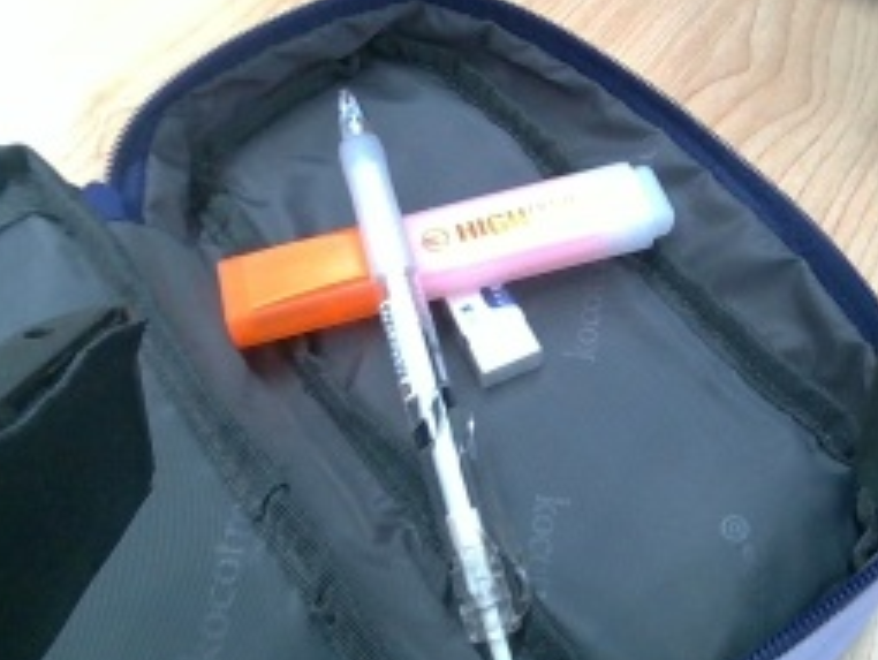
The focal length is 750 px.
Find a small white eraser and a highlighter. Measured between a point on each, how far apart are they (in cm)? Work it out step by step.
Small white eraser: pixel (496, 336), depth ≈ 19.8 cm
Highlighter: pixel (451, 250), depth ≈ 19.5 cm
Difference in the image plane ≈ 2.5 cm
Depth difference = 19.8 - 19.5 = 0.3 cm
Total distance = √(difference in the image plane² + depth difference²) = √(2.5² + 0.3²) = 2.5 cm
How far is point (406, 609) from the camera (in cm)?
16.5
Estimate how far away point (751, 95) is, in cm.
27.1
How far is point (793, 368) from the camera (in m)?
0.20
